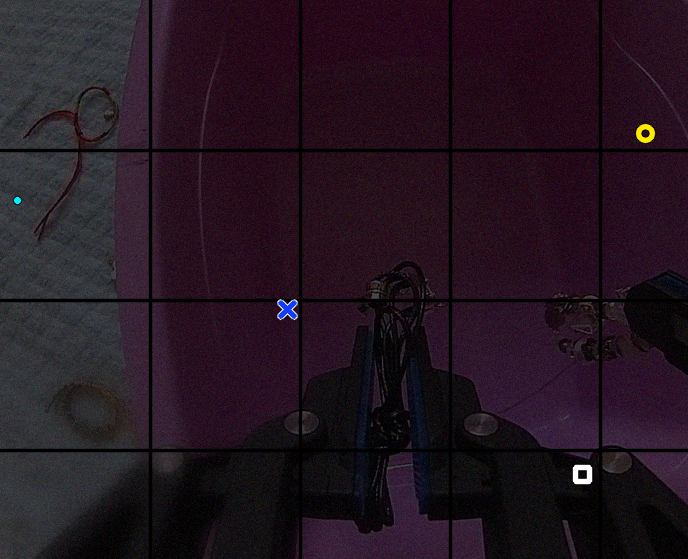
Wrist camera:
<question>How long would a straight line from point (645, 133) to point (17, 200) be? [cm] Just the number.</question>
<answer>46.4</answer>
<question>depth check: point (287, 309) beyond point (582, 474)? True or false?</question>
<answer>True.</answer>
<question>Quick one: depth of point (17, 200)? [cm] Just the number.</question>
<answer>29.2</answer>
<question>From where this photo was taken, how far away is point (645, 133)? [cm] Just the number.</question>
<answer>19.2</answer>
